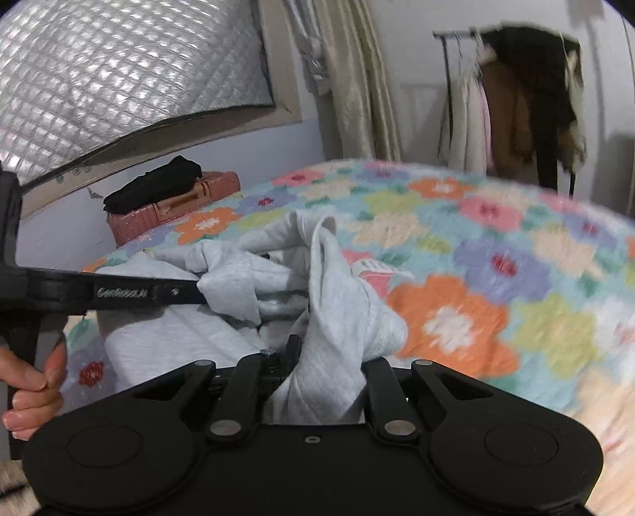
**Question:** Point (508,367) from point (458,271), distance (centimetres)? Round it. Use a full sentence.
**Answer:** The 3D distance between point (508,367) and point (458,271) comes to 17 cm.

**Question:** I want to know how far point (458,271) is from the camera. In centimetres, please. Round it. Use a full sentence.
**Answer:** Seen from the camera, point (458,271) lies at a depth of 36 cm.

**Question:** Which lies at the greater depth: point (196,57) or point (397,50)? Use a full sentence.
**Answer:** Of point (196,57) and point (397,50), the one with the larger depth is point (397,50).

